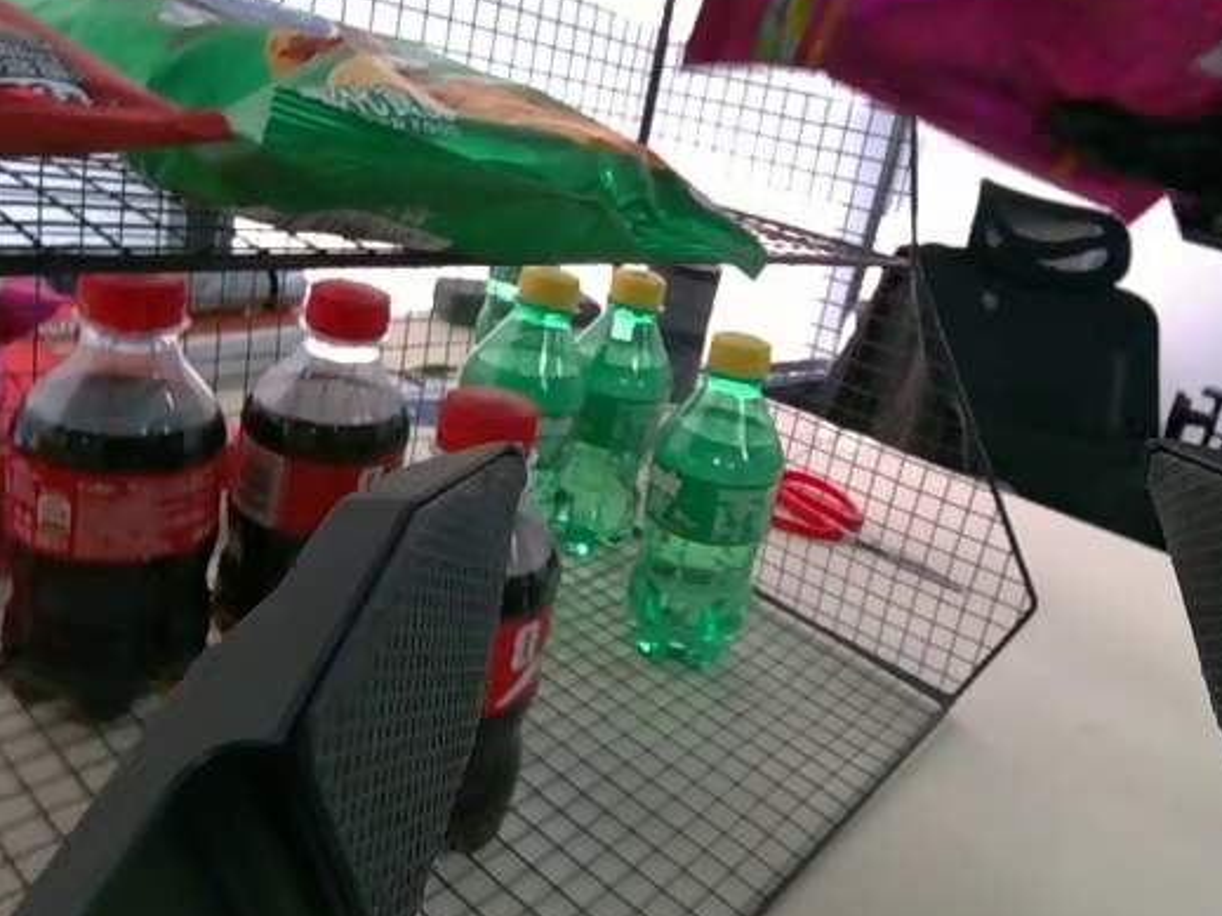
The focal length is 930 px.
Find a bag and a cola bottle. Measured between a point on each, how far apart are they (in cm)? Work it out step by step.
Bag: pixel (354, 133), depth ~ 15.8 cm
Cola bottle: pixel (118, 436), depth ~ 28.1 cm
Difference across the image ~ 13.9 cm
Depth difference = 28.1 - 15.8 = 12.3 cm
Total distance = sqrt(difference across the image**2 + depth difference**2) = sqrt(13.9**2 + 12.3**2) = 18.6 cm
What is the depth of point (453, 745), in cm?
8.1
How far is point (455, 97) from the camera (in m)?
0.208
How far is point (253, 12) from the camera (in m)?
0.258
